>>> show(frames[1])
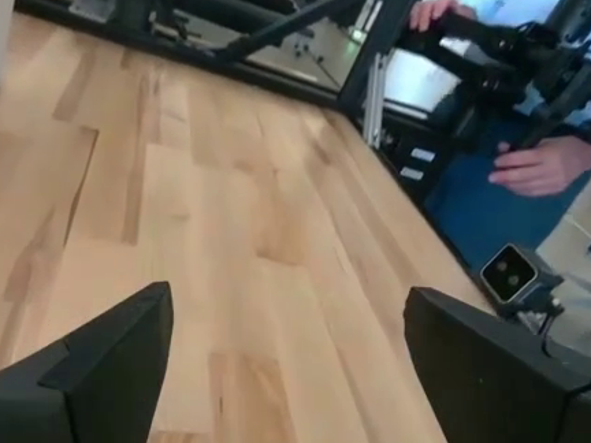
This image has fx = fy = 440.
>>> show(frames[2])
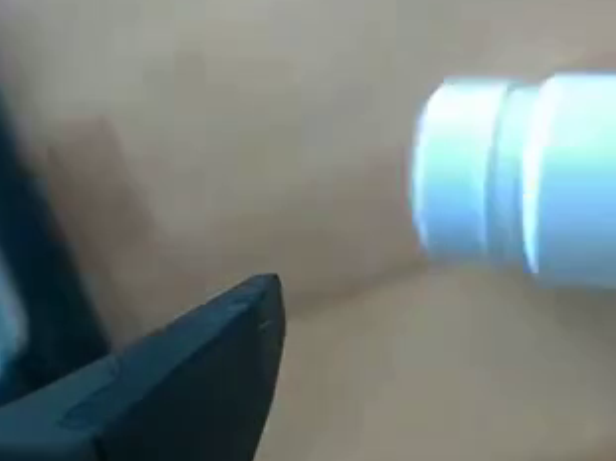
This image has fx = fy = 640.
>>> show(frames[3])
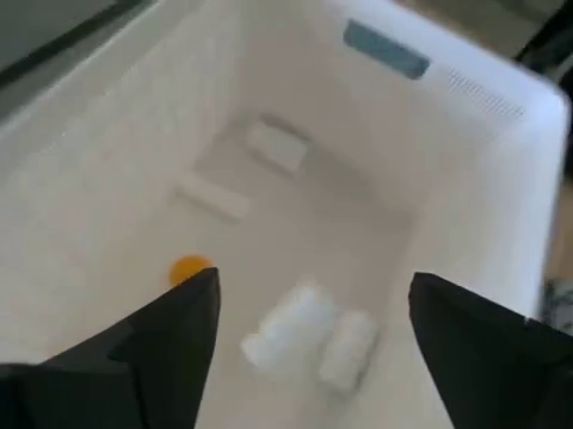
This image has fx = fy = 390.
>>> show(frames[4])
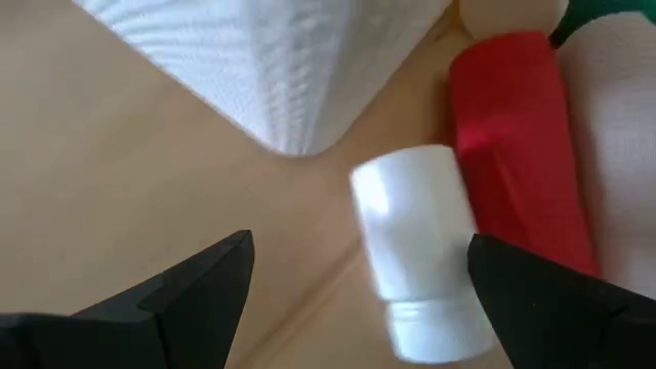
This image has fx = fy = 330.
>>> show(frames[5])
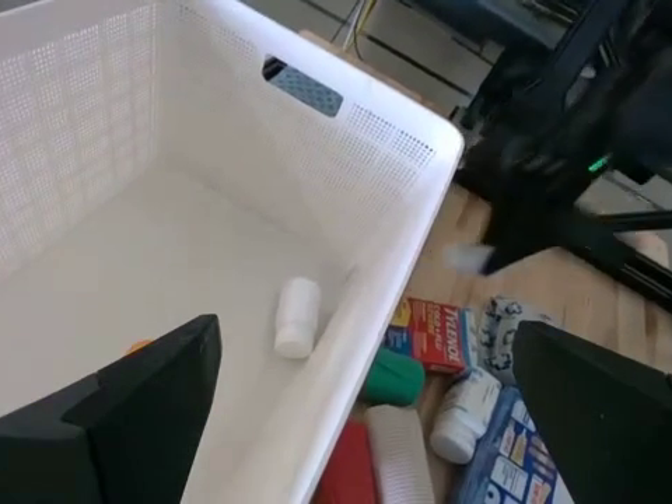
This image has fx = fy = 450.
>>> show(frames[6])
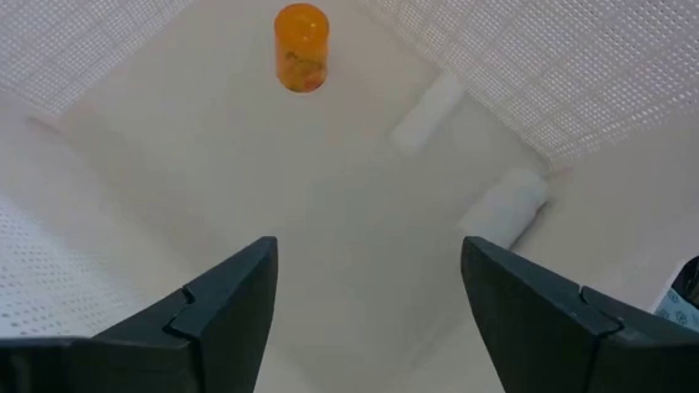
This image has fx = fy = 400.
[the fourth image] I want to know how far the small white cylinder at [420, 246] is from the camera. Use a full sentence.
The distance between the lens and the small white cylinder at [420, 246] is 4.5 in.

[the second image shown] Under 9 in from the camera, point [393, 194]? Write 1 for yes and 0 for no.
1

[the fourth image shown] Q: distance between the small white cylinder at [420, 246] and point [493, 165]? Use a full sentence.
The vector from the small white cylinder at [420, 246] to point [493, 165] has a length of 1.8 in.

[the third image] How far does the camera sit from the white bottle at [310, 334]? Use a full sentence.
From the lens, the white bottle at [310, 334] is about 15.5 in away.

